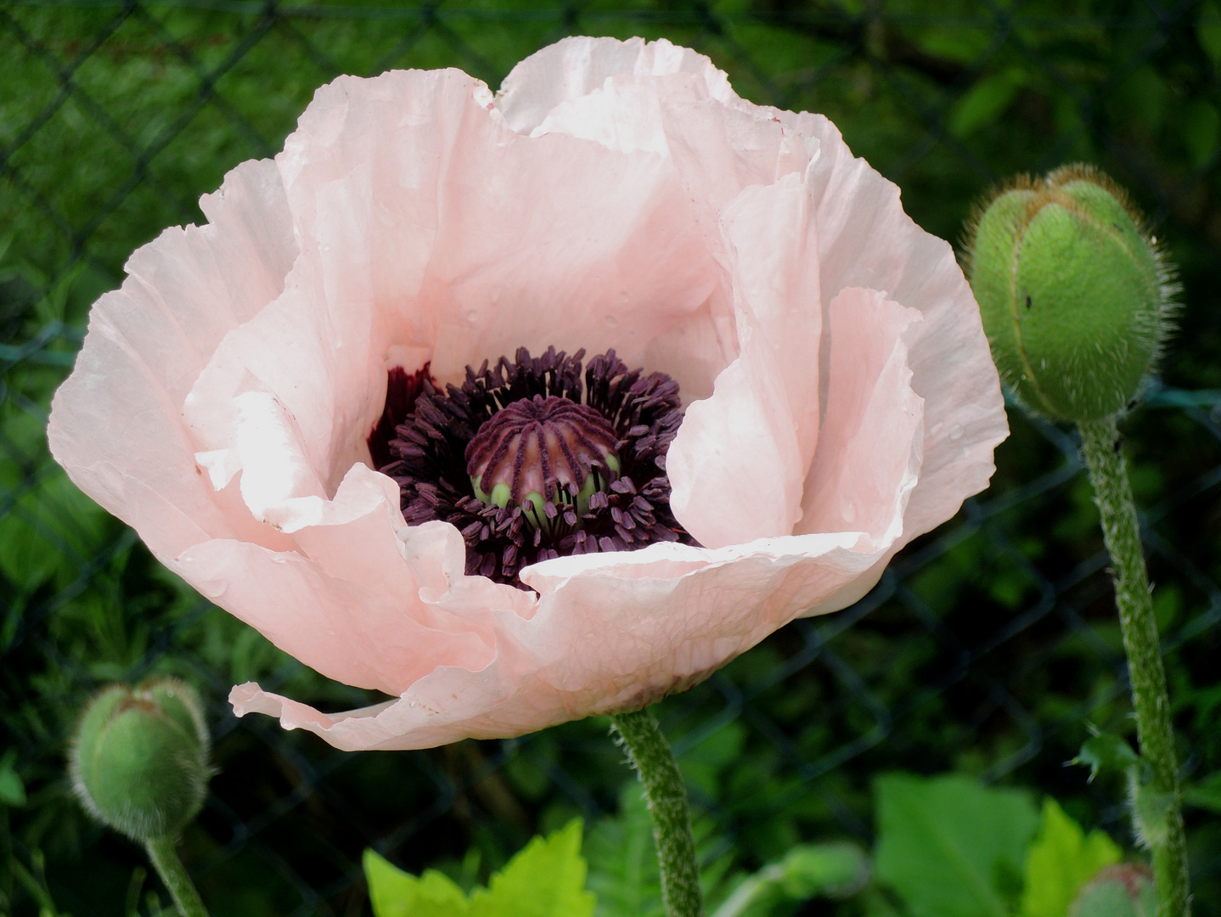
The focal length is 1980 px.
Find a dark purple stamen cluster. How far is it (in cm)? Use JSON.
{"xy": [507, 526], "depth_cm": 27.0}
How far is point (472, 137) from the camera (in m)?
0.26
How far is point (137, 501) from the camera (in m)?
0.23
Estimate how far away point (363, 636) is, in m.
0.23
